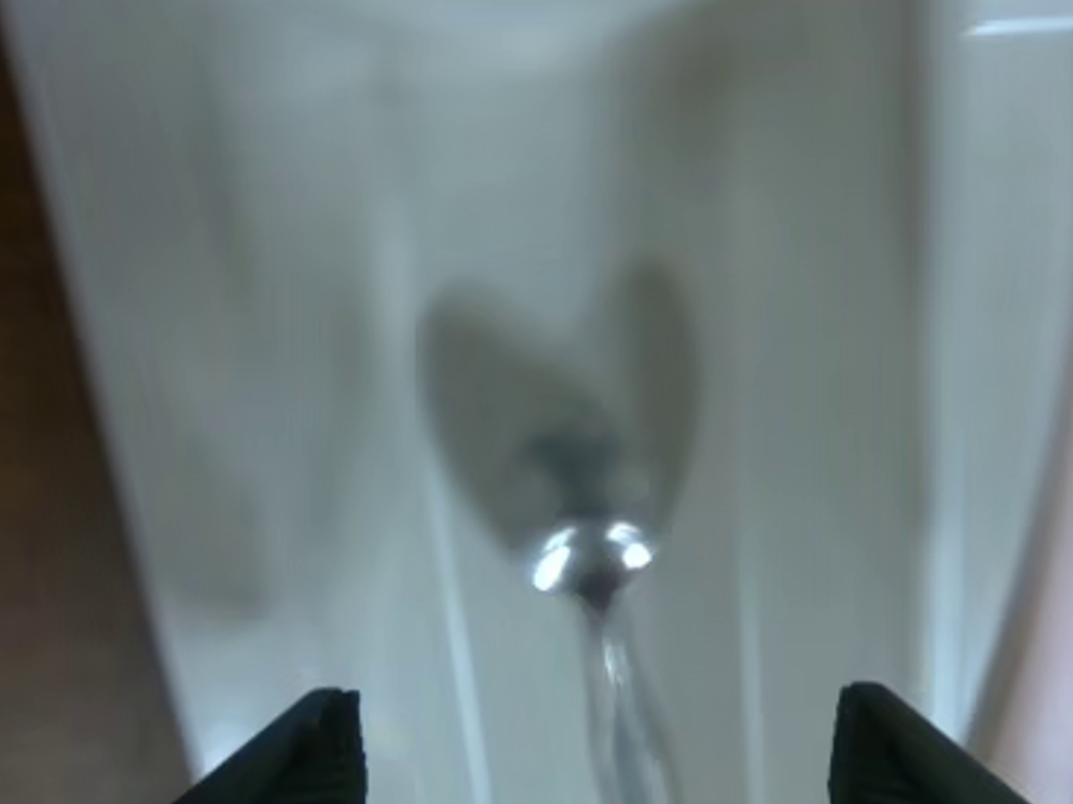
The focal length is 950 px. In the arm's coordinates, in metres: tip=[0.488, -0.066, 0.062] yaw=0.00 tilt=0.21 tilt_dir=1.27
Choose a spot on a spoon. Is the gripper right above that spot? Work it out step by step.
Spoon: pixel (597, 545)
Going straight down, the gripper lands at: (576, 500)
Offset right in the image: about 0.004 m
Offset up in the image: about -0.008 m
Image right, in the arm's axes = (cos(yaw), sin(yaw)) = (cos(0.00), sin(0.00)) = (1.000, 0.000)
Image up, in the arm's axes = (-sin(yaw), cos(yaw)) = (0.000, 1.000)
Move = offset right * image right + offset up * image up = 0.004 * (1.000, 0.000) + (-0.008) * (0.000, 1.000) = (0.004, -0.008) m
Target = tip + move = (0.488, -0.066) + (0.004, -0.008) = (0.492, -0.074) m
Distance to move = sqrt(0.004^2 + (-0.008)^2) = 0.009 m
Lined up (within 0.02 m)? 0.009 < 0.02, so yes
